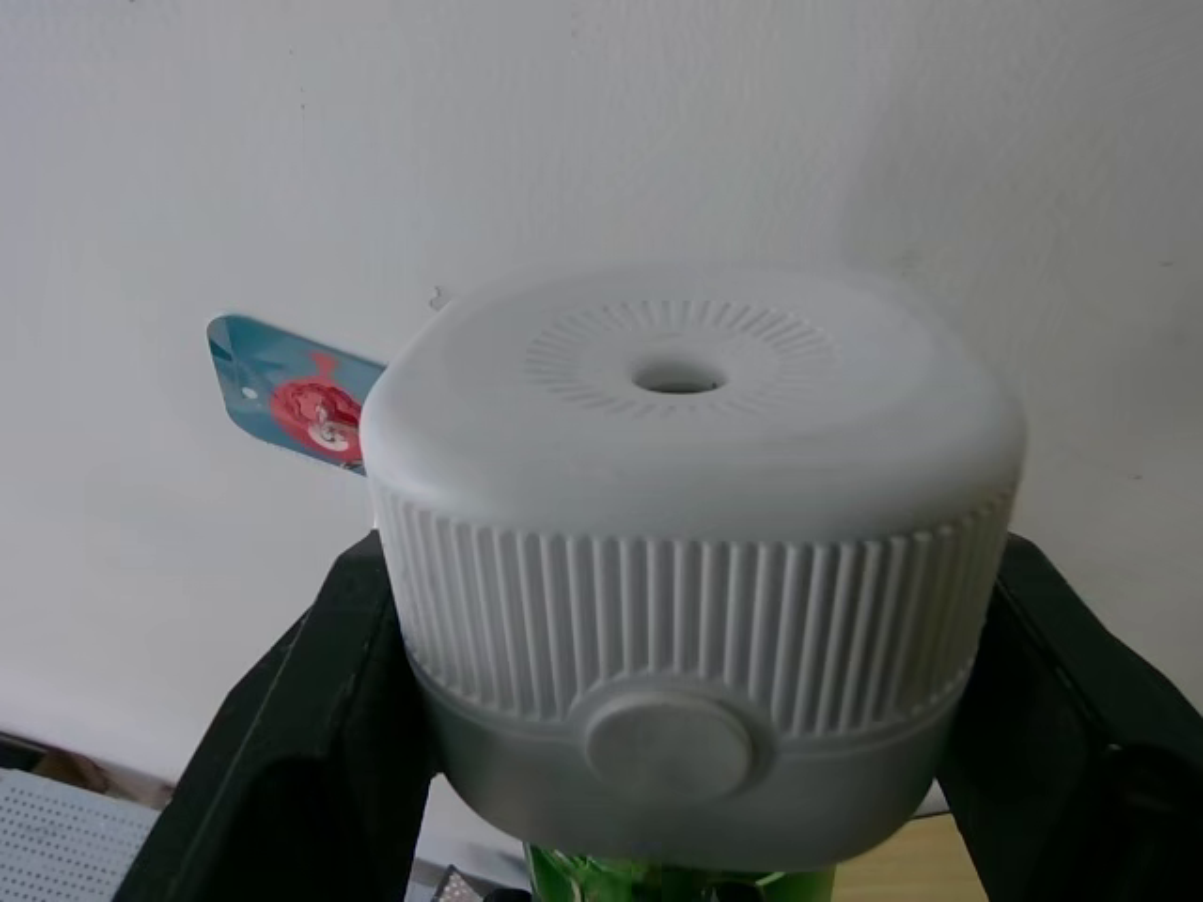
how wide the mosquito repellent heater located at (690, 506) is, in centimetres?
5.1
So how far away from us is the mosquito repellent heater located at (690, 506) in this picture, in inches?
2.1
